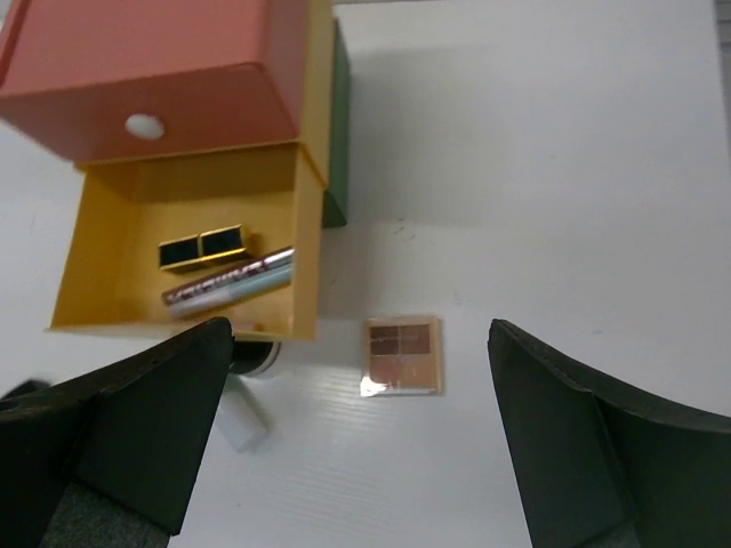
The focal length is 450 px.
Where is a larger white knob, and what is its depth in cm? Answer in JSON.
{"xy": [143, 126], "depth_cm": 28.4}
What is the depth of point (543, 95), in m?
0.454
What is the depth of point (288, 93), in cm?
28.1
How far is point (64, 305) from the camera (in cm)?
32.8
